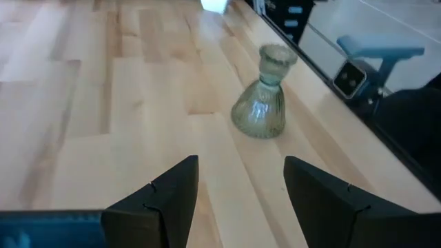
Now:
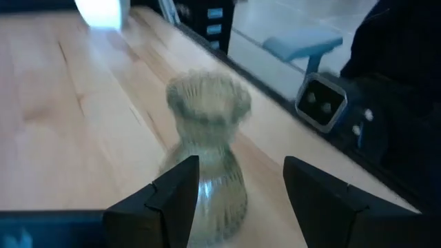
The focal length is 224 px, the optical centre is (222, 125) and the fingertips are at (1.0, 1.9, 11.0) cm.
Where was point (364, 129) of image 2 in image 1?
[379, 103]
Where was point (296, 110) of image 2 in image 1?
[333, 84]
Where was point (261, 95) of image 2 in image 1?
[314, 74]
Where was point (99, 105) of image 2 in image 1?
[208, 56]
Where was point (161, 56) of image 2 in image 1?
[247, 35]
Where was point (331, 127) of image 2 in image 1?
[352, 95]
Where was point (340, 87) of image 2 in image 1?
[362, 68]
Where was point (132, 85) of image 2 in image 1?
[227, 49]
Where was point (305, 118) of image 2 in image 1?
[338, 89]
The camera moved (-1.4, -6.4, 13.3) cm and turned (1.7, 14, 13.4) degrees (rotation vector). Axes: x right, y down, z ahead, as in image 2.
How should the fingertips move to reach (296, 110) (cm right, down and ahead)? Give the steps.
In image 1: (333, 84)
Lens distortion: small
With the camera's turn undone = (333, 84) rotated by (-1.7, -14, -13.4) degrees = (261, 77)
Shift in x = 261 − 296 = -35 px
Pixels from centre = 261 − 222 = 39 px
Depth = (focal length × move right − pixels from centre × move ahead) / shift = (224 × (-1.4) − 39 × 13.3) / (-35) = (-313.6 − 518.7) / (-35) = -832.3 / (-35) = 23.8 cm
Right of the camera = (x − centre x) × depth / focal length = (296 − 222) × 23.8 / 224 = 7.9 cm
Down from the camera = (y − centre y) × depth / focal length = (110 − 125) × 23.8 / 224 = -1.6 cm
Offset = (right, down, depth) − fingertips = (7.9, -1.6, 23.8) − (1.0, 1.9, 11.0) = (6.9, -3.5, 12.8) cm
Between the fingers? no
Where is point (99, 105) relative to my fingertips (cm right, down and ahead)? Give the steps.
In image 1: (208, 56)
Lens distortion: small
With the camera's turn undone = (208, 56) rotated by (-1.7, -14, -13.4) degrees = (136, 72)
Shift in x = 136 − 99 = 37 px
Pixels from centre = 136 − 222 = -86 px
Depth = (focal length × move right − pixels from centre × move ahead) / shift = (224 × (-1.4) − (-86) × 13.3) / 37 = (-313.6 − (-1143.8)) / 37 = 830.2 / 37 = 22.4 cm
Right of the camera = (x − centre x) × depth / focal length = (99 − 222) × 22.4 / 224 = -12.3 cm
Down from the camera = (y − centre y) × depth / focal length = (105 − 125) × 22.4 / 224 = -2.0 cm
Offset = (right, down, depth) − fingertips = (-12.3, -2.0, 22.4) − (1.0, 1.9, 11.0) = (-13.3, -3.9, 11.4) cm
Between the fingers? no
